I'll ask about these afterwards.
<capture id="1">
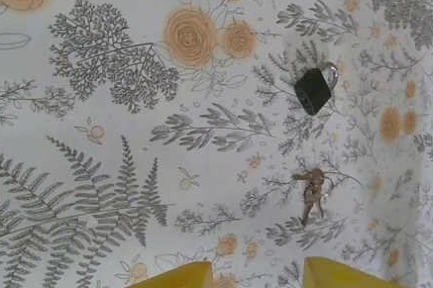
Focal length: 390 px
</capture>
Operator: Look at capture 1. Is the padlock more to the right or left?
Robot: right
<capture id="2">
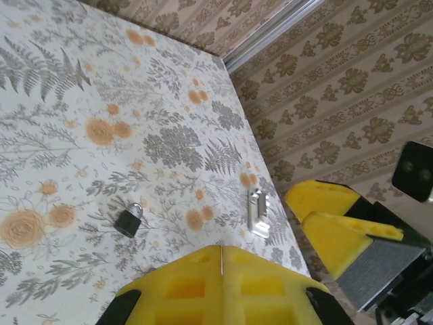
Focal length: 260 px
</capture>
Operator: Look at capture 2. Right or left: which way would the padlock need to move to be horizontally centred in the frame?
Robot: right
